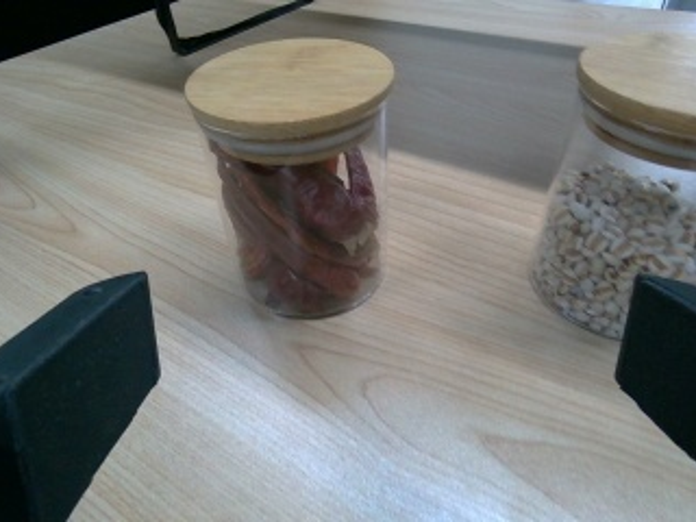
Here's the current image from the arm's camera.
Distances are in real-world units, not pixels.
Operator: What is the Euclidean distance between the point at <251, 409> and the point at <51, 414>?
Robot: Around 0.117 meters.
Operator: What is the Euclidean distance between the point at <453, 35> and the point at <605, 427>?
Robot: Around 0.412 meters.
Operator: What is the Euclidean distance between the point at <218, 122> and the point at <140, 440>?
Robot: Around 0.113 meters.
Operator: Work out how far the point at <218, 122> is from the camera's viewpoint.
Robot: The camera is 0.154 meters from the point at <218, 122>.
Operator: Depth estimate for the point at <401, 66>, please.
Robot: 0.408 meters from the camera.
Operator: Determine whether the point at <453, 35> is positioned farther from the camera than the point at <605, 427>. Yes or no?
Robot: yes
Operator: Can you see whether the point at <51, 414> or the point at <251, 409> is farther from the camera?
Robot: The farther one is the point at <251, 409>.
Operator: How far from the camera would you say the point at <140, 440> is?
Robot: The camera is 0.164 meters from the point at <140, 440>.
